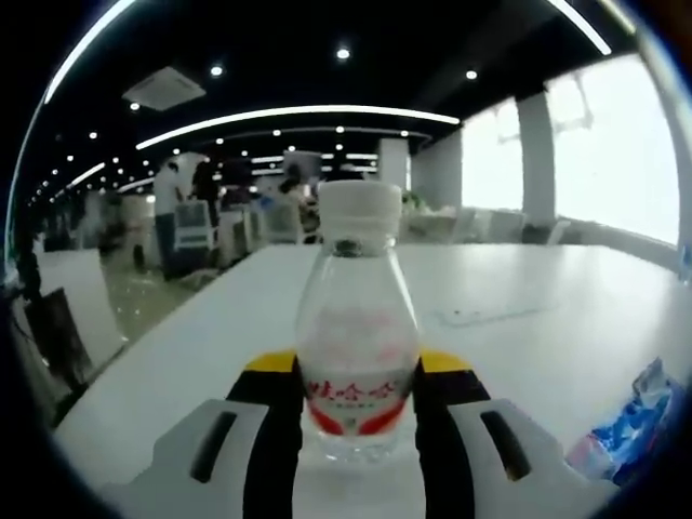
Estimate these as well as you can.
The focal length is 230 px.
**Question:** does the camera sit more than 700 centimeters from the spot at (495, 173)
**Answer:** Nope

